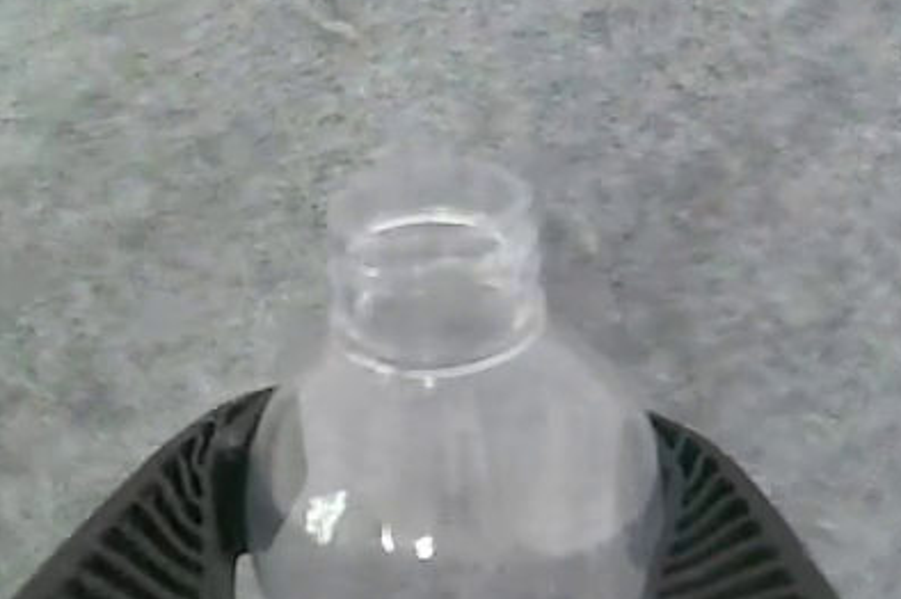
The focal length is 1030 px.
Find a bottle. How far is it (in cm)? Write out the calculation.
Pixel: (453, 485)
Edge pixels: (250, 483), (657, 483)
Size in the image = 657 - 250 = 407 px
True size ≈ 4.9 cm
Depth = focal length × true size / size in the image = 1030 × 4.9 / 407 = 12.4 cm
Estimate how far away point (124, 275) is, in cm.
28.5
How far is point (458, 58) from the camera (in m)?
0.31
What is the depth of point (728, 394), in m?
0.27
